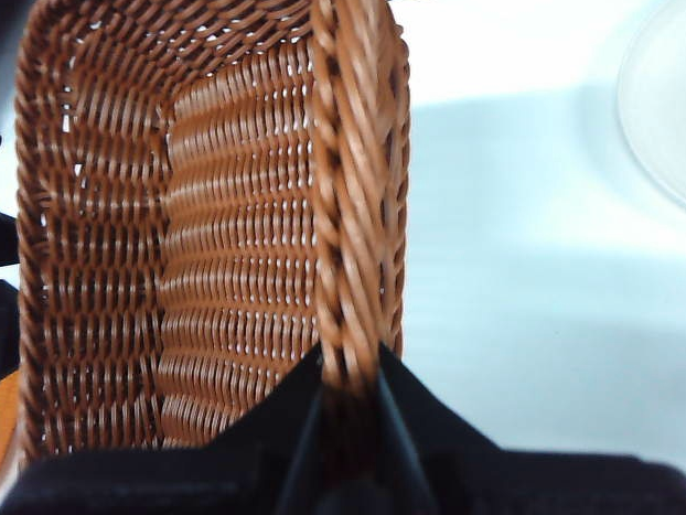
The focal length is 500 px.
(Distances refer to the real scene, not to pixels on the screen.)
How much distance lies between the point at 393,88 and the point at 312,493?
10.3 centimetres

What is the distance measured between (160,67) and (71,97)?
0.04m

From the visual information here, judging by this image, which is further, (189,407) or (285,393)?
(189,407)

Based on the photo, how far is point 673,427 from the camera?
261mm

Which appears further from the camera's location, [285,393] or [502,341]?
[502,341]

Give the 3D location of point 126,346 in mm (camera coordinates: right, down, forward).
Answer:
(-108, 45, 251)

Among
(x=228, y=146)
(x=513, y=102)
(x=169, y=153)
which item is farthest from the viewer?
(x=513, y=102)

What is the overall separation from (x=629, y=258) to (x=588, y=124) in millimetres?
101

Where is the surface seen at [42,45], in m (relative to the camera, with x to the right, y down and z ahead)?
(-0.136, -0.096, 0.228)

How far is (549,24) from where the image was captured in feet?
1.25

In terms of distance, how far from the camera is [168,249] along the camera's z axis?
0.860 ft

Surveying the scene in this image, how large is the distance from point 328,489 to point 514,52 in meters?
0.37

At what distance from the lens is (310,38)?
0.21 metres

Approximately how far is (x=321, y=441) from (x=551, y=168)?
0.944ft

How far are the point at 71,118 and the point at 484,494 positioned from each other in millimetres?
251

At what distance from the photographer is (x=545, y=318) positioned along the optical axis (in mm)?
305

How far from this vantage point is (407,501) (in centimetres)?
8.8

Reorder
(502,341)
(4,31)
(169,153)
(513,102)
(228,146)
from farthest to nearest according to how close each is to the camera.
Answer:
1. (4,31)
2. (513,102)
3. (502,341)
4. (169,153)
5. (228,146)

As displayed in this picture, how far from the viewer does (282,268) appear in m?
0.20

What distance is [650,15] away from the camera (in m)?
0.35

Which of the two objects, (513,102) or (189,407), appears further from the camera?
(513,102)

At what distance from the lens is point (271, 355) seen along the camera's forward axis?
0.21m

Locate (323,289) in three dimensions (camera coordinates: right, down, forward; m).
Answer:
(-0.004, 0.007, 0.113)
